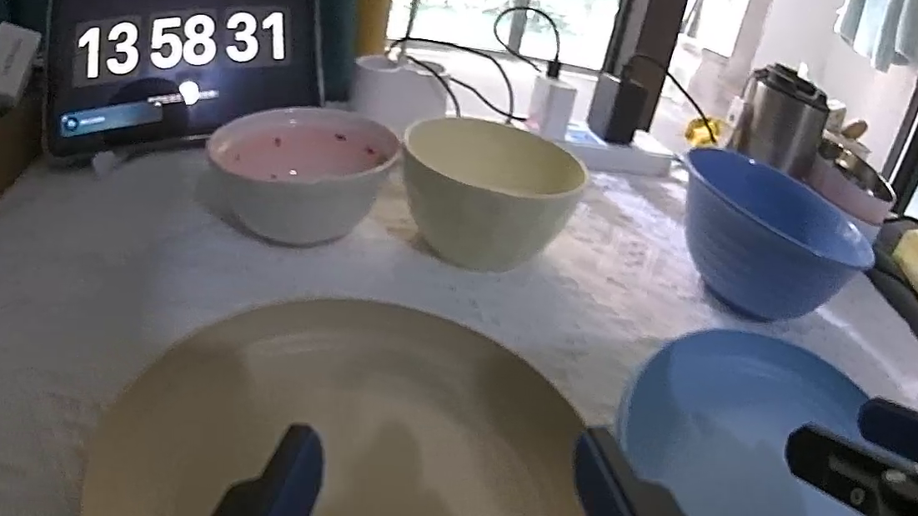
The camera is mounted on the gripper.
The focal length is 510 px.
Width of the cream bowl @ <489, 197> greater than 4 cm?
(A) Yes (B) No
(A) Yes
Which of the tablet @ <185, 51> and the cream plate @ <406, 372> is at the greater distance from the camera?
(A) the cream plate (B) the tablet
(B) the tablet
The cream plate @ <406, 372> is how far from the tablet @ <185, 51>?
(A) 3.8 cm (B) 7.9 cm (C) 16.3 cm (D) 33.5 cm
(D) 33.5 cm
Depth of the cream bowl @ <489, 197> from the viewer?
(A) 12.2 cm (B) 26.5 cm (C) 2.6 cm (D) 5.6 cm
(B) 26.5 cm
